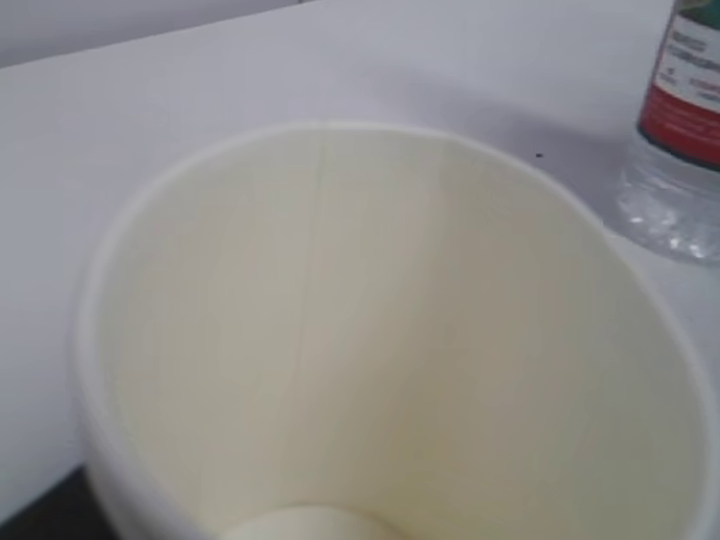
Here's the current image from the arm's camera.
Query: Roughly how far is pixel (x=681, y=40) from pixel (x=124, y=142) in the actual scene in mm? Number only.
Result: 202
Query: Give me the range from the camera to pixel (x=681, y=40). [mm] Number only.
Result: 217
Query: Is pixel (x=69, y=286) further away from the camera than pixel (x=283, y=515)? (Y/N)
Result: Y
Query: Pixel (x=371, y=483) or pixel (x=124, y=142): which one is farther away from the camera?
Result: pixel (x=124, y=142)
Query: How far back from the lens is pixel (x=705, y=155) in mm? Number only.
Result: 226
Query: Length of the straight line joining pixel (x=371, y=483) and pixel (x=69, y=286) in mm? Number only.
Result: 110
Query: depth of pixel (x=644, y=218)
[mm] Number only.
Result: 254
